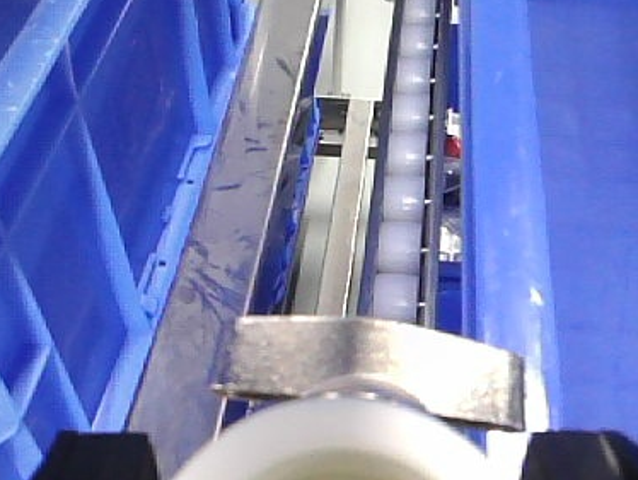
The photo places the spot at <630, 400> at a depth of 35.6 cm.
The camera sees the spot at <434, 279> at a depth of 45.3 cm.
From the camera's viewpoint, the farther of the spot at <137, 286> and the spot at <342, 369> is the spot at <137, 286>.
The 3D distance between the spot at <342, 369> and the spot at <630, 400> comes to 27.8 cm.
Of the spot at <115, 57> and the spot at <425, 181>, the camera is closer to the spot at <115, 57>.
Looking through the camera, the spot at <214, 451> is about 8.8 cm away.
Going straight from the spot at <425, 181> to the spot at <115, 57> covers 22.9 cm.
